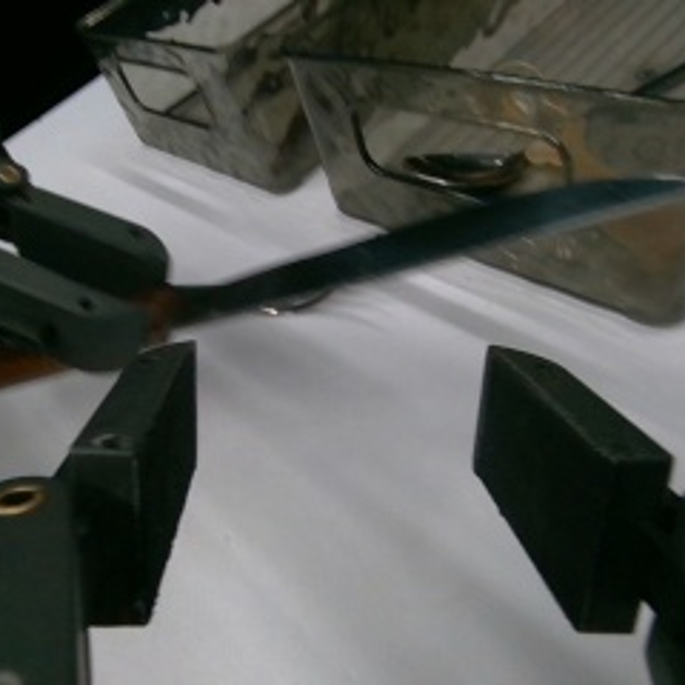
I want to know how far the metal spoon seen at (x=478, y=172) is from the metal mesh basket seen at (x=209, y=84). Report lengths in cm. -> Roughly 13.9 centimeters.
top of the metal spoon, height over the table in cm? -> It reaches 5.0 centimeters.
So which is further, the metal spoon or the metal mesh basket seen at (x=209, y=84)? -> The metal mesh basket is deeper.
